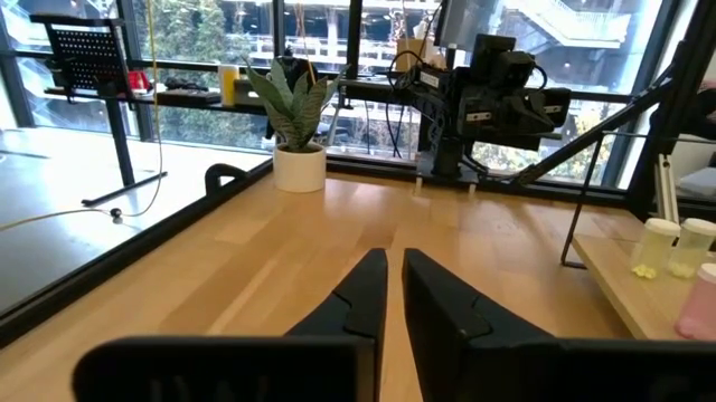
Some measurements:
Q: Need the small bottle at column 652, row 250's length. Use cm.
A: ~6.3 centimeters
